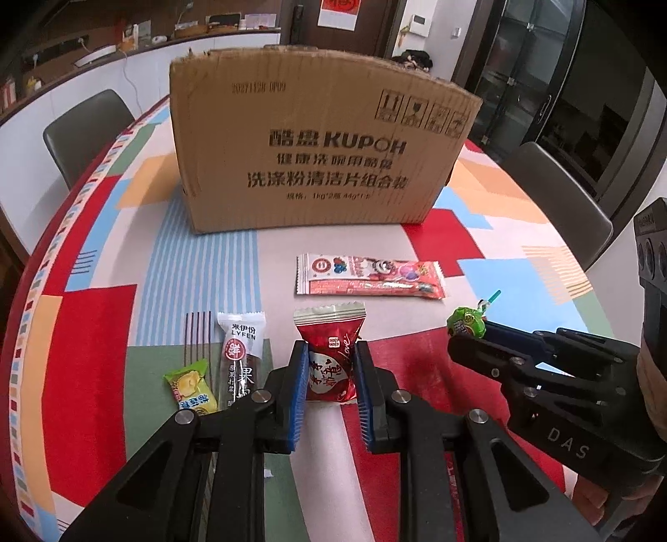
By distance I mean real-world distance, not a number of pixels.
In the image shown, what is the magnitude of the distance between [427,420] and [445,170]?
0.210 meters

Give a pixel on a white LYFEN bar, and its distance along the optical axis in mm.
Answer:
(242, 357), 139 mm

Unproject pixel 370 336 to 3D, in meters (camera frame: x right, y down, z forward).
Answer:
(0.029, 0.037, 0.178)

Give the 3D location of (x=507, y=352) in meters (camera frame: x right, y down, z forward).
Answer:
(0.092, 0.035, 0.106)

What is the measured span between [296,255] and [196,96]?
0.479ft

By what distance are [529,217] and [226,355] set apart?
51.0 centimetres

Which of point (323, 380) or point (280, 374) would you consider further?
point (323, 380)

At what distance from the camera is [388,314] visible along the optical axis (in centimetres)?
19.1

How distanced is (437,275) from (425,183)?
0.280 feet

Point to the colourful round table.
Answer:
[104, 317]

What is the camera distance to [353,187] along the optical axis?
0.201 m

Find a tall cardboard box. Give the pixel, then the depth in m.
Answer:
(321,154), 0.168 m

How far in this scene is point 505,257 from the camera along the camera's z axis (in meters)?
0.265

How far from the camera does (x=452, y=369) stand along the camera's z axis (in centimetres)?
17.2

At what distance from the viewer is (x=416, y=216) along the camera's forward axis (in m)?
0.248

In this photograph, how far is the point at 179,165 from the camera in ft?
0.475

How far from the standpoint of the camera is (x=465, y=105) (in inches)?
5.60

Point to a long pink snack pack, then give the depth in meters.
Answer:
(369, 276), 0.196 meters

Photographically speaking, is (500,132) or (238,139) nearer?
(238,139)

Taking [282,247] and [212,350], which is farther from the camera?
[282,247]

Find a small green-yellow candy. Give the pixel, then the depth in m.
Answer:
(191,386), 0.124 m

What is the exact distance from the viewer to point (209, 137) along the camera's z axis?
0.134 meters

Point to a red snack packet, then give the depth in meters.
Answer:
(330, 355), 0.118 meters
